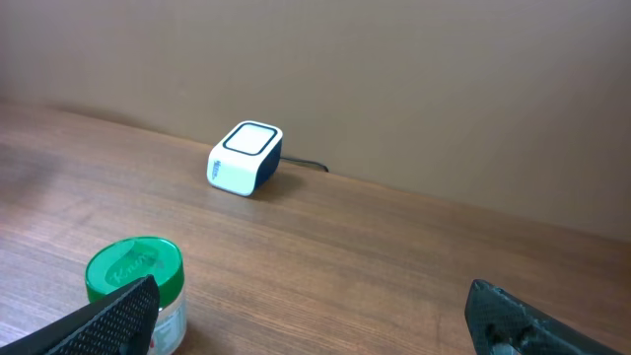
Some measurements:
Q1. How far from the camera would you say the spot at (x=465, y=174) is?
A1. 23.2 in

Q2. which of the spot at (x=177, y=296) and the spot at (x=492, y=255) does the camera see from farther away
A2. the spot at (x=492, y=255)

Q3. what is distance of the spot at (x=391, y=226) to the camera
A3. 19.8 in

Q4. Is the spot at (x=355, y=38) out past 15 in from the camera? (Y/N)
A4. Y

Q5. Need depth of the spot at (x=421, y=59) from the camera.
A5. 20.9 in

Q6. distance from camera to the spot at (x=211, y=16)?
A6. 23.3 in

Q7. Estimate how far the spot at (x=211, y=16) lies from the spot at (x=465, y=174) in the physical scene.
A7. 21.9 in

